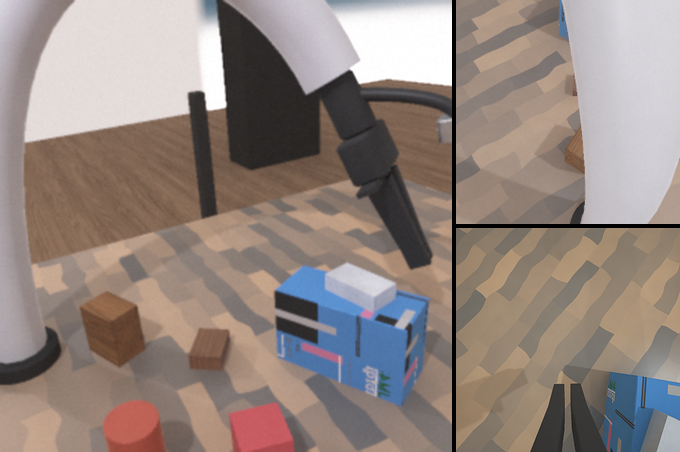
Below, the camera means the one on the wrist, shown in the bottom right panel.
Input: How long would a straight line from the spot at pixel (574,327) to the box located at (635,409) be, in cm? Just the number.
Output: 14.6
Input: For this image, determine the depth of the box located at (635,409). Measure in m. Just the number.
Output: 0.131
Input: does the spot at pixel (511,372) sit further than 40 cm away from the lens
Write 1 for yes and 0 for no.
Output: 0
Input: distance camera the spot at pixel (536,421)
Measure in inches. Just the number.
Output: 8.3
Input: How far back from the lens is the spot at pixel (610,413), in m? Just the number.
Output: 0.192
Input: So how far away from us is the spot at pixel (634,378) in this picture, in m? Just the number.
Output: 0.142
